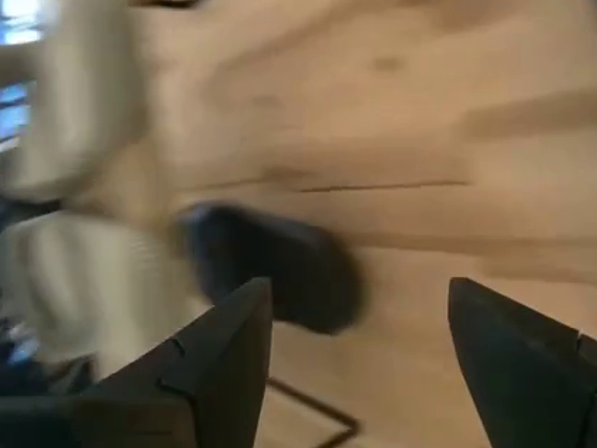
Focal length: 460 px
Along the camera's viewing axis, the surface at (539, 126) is 23.7 centimeters out.
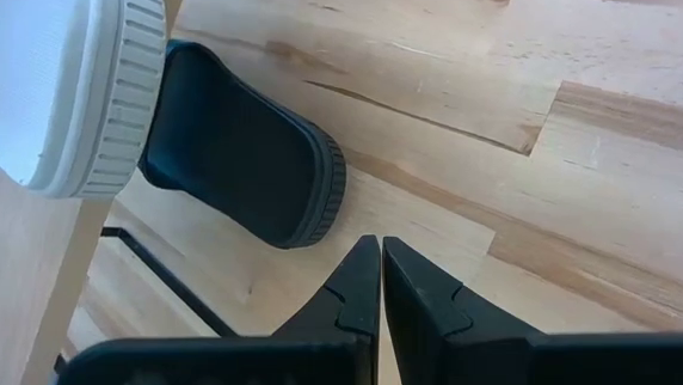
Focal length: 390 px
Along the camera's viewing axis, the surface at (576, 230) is 19.2 centimeters out.
